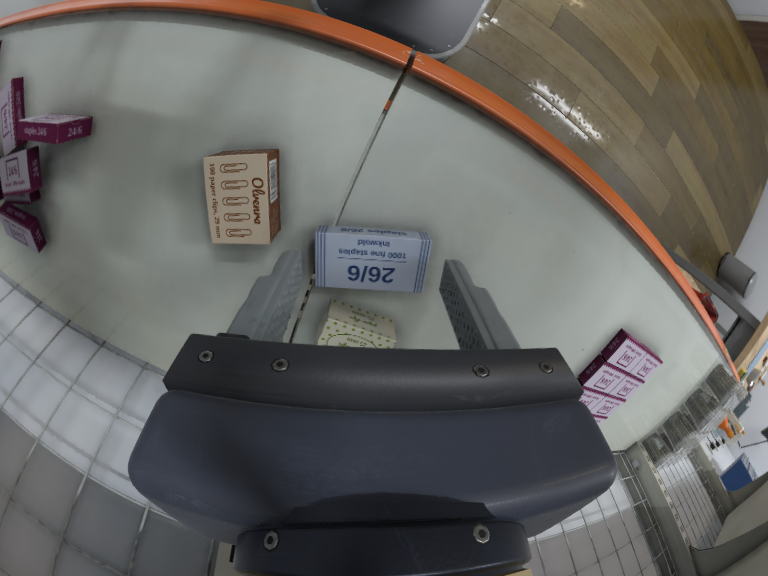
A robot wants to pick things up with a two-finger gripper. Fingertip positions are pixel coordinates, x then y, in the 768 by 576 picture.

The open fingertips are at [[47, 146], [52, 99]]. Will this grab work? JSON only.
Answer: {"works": true}

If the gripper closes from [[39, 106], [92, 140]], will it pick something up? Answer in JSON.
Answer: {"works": true}

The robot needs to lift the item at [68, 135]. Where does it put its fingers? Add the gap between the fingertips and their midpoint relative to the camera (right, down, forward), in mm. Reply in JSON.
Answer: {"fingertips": [[60, 148], [64, 100]], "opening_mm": 37, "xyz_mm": [-229, -116, 102]}

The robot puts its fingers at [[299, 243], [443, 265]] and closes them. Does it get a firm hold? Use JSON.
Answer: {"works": true}

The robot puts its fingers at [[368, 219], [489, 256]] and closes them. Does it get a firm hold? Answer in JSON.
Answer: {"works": false, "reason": "finger_hits_object"}

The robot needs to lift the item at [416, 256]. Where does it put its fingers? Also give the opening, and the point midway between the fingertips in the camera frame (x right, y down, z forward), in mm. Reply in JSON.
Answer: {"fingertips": [[368, 295], [376, 209]], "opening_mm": 57, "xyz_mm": [-7, -20, 180]}

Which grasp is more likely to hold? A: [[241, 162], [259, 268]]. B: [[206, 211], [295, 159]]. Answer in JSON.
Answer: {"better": "B", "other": "finger_hits_object"}

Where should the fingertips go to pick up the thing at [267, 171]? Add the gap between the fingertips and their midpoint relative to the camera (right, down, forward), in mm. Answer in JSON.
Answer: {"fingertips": [[203, 194], [298, 192]], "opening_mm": 59, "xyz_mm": [-76, -54, 152]}

